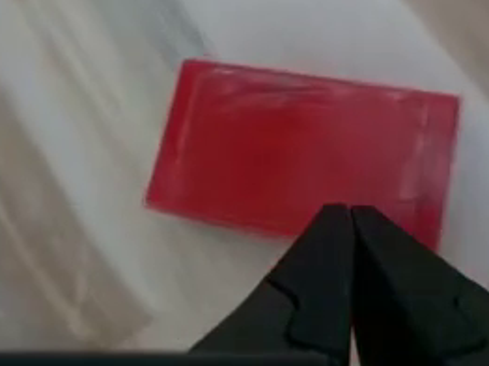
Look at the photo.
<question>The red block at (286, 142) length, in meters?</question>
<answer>~0.062 meters</answer>
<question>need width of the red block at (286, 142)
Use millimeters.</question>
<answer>~33 millimeters</answer>
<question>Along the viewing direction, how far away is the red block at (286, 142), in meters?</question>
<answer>~0.127 meters</answer>
